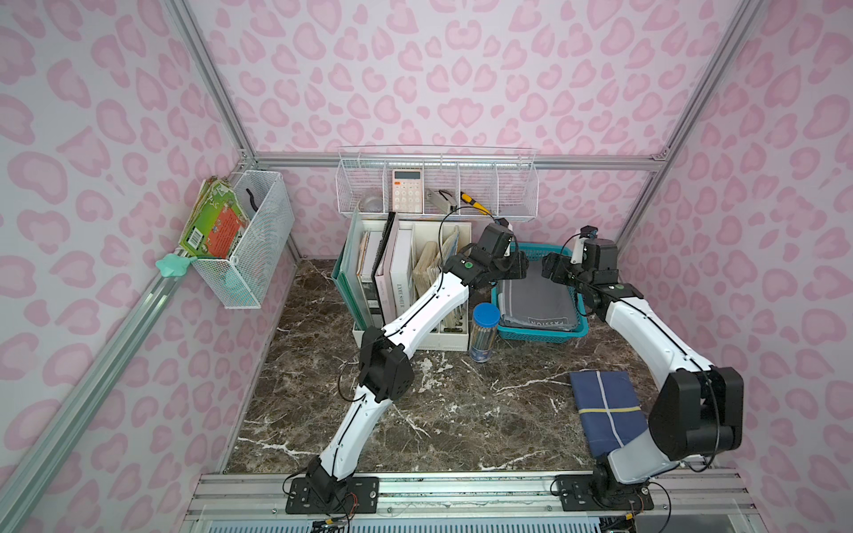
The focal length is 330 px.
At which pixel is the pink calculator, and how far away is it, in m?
(407, 183), 0.965 m
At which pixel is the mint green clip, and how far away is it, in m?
(169, 266), 0.633 m
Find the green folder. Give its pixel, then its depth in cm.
(349, 276), 77.6 cm
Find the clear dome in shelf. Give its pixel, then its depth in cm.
(374, 204), 99.9 cm
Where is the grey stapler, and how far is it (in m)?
(441, 199), 1.009 m
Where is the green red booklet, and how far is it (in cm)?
(217, 220), 74.5 cm
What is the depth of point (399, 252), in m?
0.883
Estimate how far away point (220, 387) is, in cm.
85.8
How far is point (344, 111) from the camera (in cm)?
88.7
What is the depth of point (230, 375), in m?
0.896
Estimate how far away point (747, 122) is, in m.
0.743
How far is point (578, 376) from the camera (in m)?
0.929
